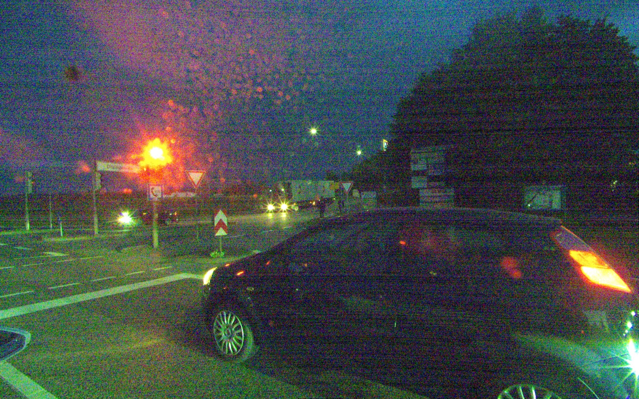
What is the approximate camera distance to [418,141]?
25.2 meters

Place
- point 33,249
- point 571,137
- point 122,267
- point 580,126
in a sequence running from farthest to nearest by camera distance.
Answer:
point 571,137 > point 580,126 > point 33,249 > point 122,267

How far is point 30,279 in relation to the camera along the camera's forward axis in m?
6.84

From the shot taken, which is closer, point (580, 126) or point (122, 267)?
point (122, 267)

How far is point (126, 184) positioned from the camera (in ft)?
37.7

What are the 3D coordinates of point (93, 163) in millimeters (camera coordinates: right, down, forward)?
(-11795, -2114, 17024)

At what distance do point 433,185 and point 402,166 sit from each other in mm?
3179

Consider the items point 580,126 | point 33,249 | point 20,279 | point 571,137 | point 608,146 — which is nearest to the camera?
point 20,279

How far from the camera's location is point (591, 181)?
759 inches

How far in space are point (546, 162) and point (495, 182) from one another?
13.7 feet

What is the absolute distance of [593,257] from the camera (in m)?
1.90

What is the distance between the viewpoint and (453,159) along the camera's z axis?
74.5 ft

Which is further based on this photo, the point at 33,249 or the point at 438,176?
the point at 438,176

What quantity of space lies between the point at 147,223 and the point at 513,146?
24.9 meters

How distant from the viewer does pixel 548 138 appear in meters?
20.6

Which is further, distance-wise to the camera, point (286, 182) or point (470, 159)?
point (286, 182)

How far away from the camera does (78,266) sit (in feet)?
27.8

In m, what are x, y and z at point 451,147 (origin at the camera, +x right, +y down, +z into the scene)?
(9.72, -4.14, 24.07)

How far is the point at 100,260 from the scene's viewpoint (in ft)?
30.8

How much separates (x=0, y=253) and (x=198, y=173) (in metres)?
6.92

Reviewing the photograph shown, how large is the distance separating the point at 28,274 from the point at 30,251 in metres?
5.19

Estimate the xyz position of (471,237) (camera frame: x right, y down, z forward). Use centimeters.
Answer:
(99, 20, 212)

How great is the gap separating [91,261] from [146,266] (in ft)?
7.00
